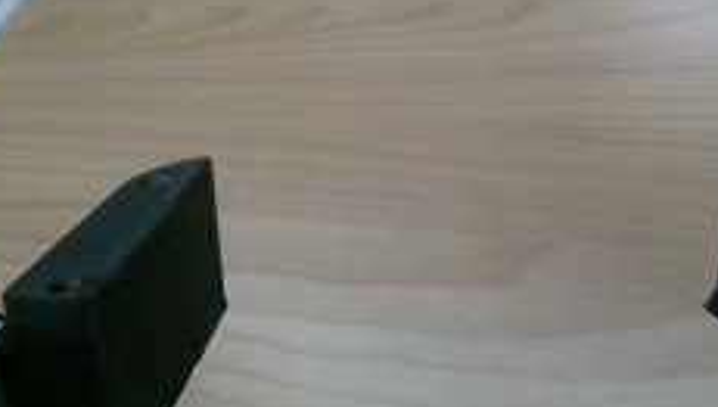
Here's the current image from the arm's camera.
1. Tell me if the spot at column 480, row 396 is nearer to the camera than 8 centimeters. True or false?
False.
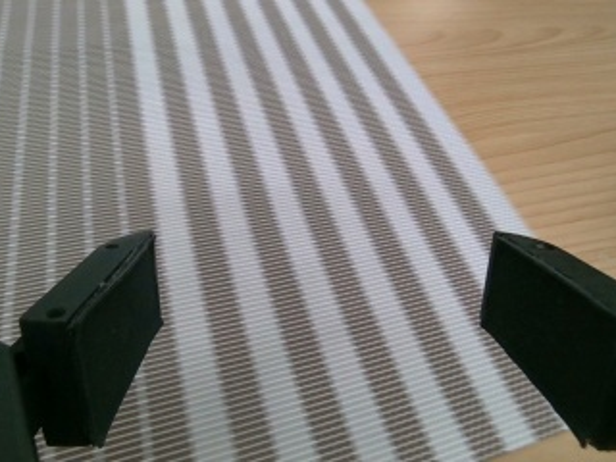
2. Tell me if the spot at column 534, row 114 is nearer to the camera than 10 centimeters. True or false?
False.
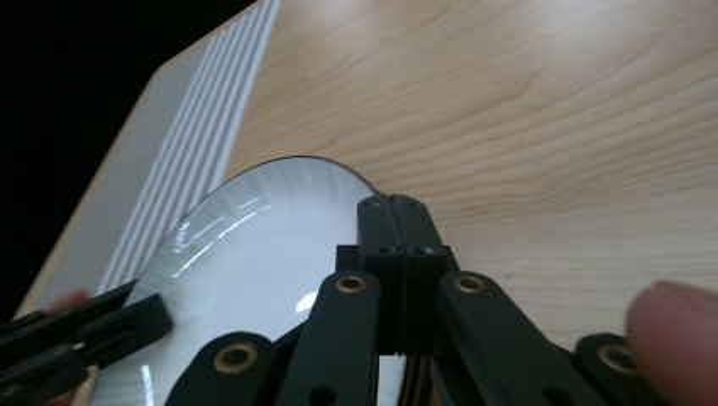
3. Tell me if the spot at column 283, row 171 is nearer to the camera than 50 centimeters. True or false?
True.
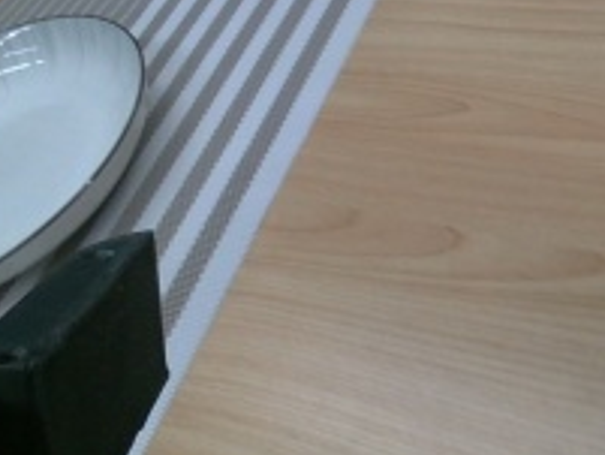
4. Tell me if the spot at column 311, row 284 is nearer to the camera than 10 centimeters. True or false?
False.
